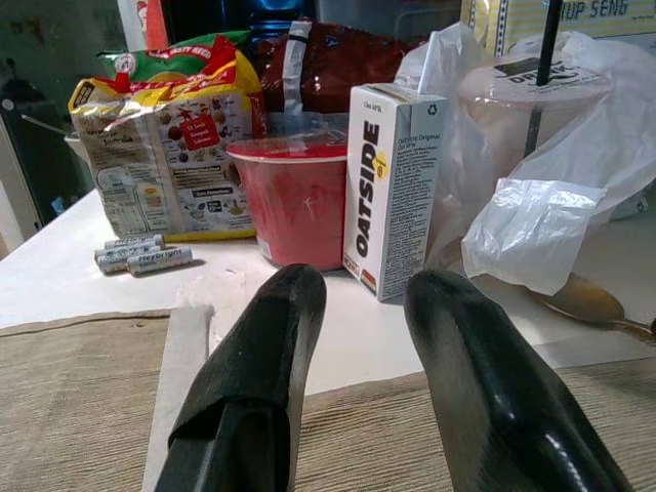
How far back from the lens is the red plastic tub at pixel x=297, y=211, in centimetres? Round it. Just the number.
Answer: 28
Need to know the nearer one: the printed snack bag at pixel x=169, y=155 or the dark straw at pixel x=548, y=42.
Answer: dark straw
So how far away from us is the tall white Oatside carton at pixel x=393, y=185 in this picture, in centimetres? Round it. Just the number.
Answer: 22
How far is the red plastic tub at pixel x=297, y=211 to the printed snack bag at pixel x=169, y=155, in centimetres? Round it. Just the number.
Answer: 14
